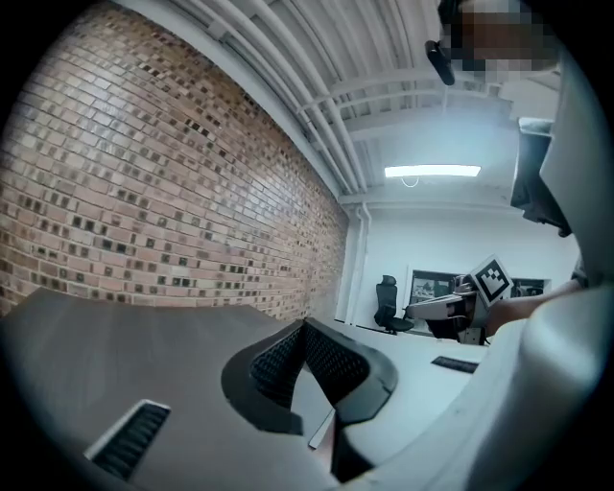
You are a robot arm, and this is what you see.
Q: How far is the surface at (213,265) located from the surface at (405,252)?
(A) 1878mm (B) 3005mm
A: (B)
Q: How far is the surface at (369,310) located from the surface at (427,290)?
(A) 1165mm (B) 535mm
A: (A)
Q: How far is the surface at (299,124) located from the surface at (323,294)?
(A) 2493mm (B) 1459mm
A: (A)
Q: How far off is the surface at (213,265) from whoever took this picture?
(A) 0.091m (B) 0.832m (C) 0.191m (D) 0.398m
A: (B)
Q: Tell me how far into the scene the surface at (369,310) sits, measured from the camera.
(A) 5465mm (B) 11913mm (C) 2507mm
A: (C)
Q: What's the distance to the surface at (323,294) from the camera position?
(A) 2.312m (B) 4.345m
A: (A)
